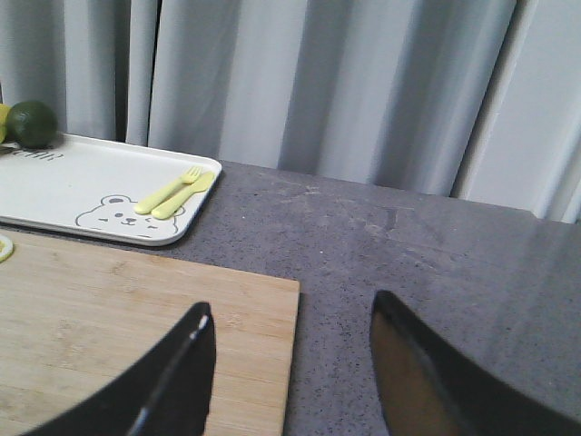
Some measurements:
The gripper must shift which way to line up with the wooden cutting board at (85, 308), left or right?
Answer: Left.
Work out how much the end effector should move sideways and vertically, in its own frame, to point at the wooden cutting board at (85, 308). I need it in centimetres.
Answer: 17.1 cm left, then 13.7 cm down.
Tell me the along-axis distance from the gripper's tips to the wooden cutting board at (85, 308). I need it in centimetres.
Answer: About 22.0 cm.
